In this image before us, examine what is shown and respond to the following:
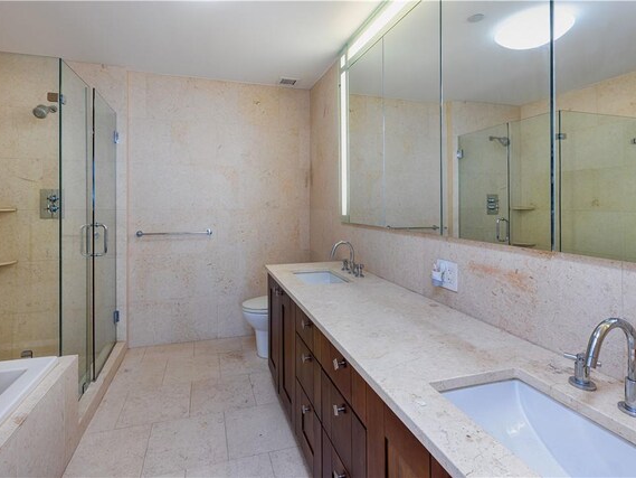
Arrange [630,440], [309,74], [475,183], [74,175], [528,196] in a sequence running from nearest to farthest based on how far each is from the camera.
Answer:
[630,440], [528,196], [475,183], [74,175], [309,74]

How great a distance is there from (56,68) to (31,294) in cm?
162

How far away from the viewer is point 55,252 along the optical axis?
2.63 metres

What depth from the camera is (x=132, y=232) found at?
3.27 metres

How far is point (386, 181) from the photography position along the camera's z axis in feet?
7.55

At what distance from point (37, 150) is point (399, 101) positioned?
103 inches

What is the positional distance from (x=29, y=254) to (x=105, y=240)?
50cm

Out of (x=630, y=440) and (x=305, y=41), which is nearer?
(x=630, y=440)

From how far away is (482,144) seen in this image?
4.85 feet

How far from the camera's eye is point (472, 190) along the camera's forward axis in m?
1.55

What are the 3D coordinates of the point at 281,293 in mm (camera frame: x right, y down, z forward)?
(-216, 326, 2237)

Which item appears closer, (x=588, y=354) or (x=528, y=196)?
(x=588, y=354)

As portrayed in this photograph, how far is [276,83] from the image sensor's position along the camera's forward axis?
3.50 meters

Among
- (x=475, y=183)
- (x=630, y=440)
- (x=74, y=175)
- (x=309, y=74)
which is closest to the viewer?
(x=630, y=440)

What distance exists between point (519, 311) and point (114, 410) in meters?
2.34

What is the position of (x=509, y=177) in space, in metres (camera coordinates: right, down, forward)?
(0.69, -0.22, 1.33)

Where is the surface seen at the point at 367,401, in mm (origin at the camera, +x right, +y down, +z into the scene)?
(138, 452, 1038)

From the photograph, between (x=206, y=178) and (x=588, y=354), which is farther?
(x=206, y=178)

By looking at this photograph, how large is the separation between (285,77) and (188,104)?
89 cm

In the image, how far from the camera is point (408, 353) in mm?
1122

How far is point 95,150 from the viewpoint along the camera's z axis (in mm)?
2717

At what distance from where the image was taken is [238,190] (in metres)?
3.53

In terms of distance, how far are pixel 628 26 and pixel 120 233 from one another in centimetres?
339
